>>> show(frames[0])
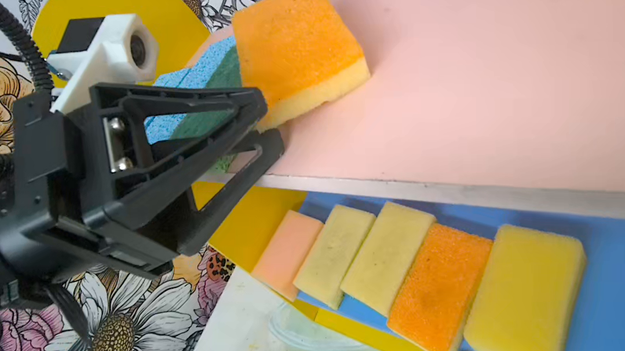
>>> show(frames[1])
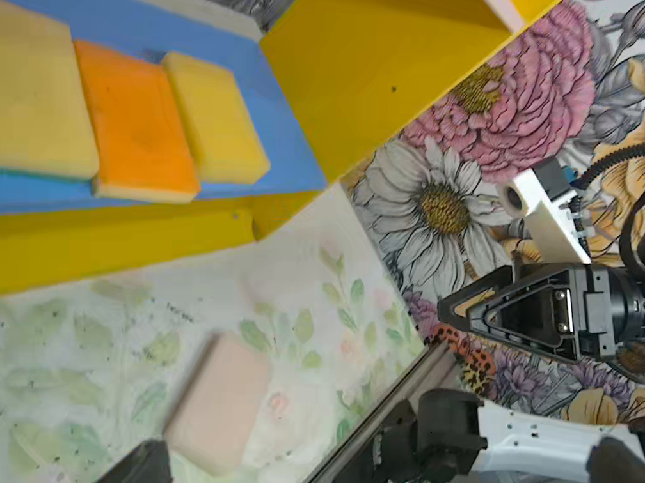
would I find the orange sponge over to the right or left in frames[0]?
Right.

